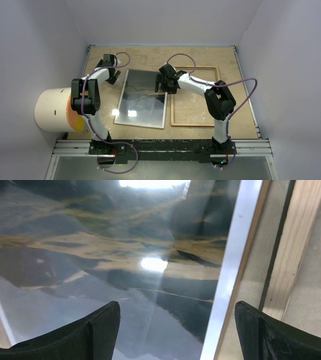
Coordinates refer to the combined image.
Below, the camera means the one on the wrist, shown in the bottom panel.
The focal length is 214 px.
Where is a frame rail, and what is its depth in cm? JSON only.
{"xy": [297, 250], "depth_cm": 14.7}
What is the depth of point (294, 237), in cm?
14.3
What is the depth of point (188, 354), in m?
0.224
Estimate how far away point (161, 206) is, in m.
0.159
